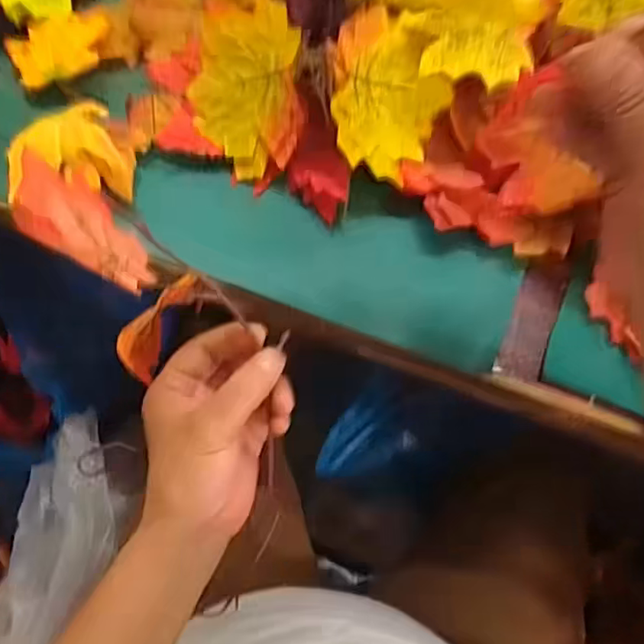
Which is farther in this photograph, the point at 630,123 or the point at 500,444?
the point at 500,444

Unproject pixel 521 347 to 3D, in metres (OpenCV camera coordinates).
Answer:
(0.140, 0.023, 0.443)

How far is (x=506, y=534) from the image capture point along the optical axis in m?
0.59

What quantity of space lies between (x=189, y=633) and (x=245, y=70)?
41.2cm

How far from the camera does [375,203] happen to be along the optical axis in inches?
18.02

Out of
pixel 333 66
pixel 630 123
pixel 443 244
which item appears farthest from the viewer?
pixel 443 244

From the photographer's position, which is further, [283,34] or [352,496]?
[352,496]

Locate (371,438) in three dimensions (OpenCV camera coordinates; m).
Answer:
(0.059, 0.149, 0.719)

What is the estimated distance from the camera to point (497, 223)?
0.44 metres

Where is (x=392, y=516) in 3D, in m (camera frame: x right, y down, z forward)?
(0.083, 0.238, 0.681)

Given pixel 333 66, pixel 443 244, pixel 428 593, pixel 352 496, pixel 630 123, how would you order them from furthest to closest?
pixel 352 496, pixel 428 593, pixel 443 244, pixel 333 66, pixel 630 123

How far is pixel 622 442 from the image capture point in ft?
1.34

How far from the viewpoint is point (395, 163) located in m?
0.44

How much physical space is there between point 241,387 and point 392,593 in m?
0.44

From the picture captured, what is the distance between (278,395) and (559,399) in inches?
8.69

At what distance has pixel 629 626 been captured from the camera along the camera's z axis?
75.9 centimetres

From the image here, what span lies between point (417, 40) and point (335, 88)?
70mm

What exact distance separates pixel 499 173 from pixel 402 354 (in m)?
0.14

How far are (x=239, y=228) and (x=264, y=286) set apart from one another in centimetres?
4.7

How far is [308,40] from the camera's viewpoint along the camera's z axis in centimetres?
41.9

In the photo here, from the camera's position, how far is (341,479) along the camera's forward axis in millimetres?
712

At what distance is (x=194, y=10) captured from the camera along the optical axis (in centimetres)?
46.1

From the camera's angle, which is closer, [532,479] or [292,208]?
[292,208]
